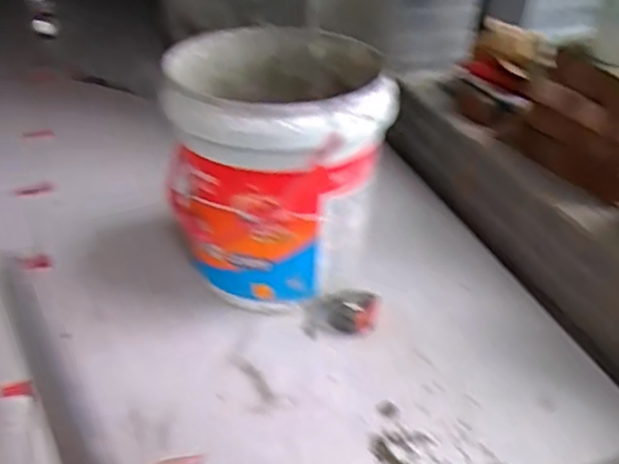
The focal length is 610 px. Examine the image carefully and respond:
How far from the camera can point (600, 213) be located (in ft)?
3.046

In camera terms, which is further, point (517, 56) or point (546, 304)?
point (517, 56)

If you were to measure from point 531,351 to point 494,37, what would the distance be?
63.7cm

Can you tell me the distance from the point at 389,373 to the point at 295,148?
0.347m

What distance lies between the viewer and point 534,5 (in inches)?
51.27

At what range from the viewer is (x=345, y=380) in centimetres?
87.1

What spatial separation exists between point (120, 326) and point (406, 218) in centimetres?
46.0

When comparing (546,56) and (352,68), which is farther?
(546,56)

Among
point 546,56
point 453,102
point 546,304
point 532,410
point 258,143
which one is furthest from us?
point 453,102

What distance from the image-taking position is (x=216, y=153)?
75.3 centimetres

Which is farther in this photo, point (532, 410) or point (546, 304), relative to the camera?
point (546, 304)

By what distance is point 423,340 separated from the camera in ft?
2.854

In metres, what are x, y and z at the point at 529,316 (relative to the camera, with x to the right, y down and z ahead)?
(0.316, 0.122, 0.880)

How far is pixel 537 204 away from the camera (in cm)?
95.4

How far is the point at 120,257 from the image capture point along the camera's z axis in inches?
39.22

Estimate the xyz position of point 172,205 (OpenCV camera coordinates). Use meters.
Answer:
(-0.206, -0.040, 0.922)

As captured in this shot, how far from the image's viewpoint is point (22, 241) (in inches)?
49.50

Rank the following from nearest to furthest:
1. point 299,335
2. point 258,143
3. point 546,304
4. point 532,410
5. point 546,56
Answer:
point 258,143, point 532,410, point 299,335, point 546,304, point 546,56

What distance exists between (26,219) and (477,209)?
2.802 ft

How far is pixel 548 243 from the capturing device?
0.956 metres

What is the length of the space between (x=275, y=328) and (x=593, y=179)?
53.6 cm

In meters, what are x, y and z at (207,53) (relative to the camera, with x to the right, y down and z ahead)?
(-0.142, -0.250, 0.856)

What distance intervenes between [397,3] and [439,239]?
498 millimetres
